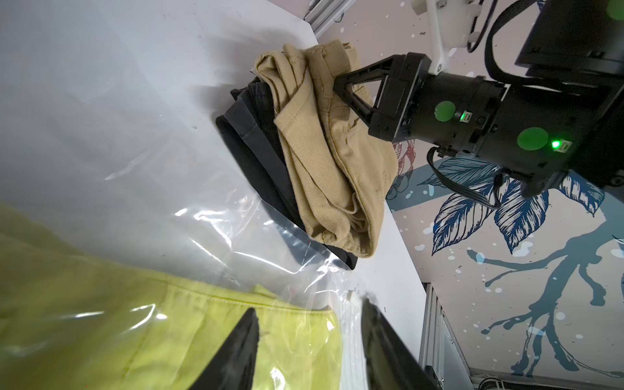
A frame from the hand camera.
Teleop check — nudging the hand 10 inches forward, would it still be short of the tan cloth trousers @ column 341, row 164? Answer: No
how much do we shift the wrist sideways to center the fingers on the tan cloth trousers
[inches] Answer: 1.4 inches to the right
